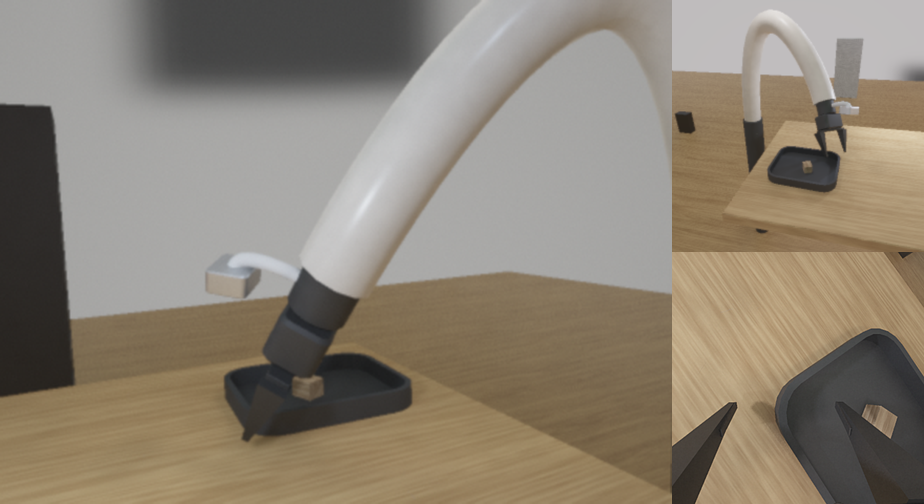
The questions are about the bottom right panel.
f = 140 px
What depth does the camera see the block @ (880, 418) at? 163 mm
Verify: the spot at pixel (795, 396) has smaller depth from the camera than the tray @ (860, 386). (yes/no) Yes
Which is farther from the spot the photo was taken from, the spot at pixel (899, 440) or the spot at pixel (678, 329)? The spot at pixel (899, 440)
